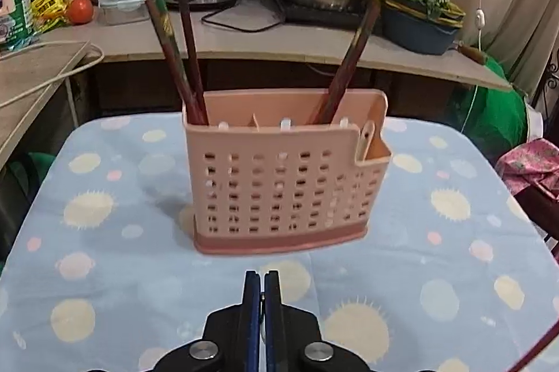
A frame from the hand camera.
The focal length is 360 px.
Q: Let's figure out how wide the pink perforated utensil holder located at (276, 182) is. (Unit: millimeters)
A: Close to 177 millimeters.
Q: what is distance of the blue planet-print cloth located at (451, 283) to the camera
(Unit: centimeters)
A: About 33.2 centimeters from the camera.
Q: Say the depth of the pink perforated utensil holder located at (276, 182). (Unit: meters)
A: 0.299 meters.
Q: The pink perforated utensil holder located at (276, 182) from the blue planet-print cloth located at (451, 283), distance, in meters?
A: My estimate is 0.222 meters.
